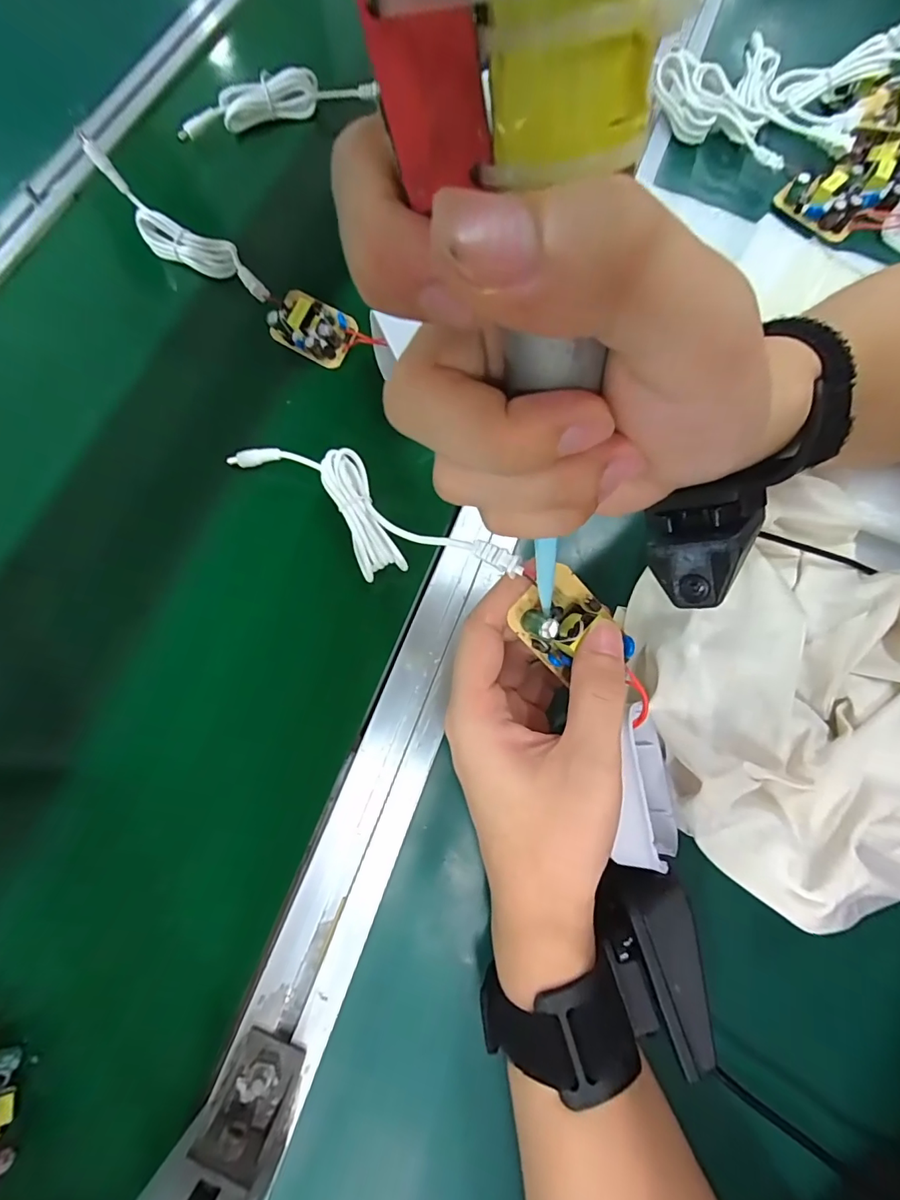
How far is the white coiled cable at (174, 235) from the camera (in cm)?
35.4
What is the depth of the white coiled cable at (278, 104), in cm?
41.2
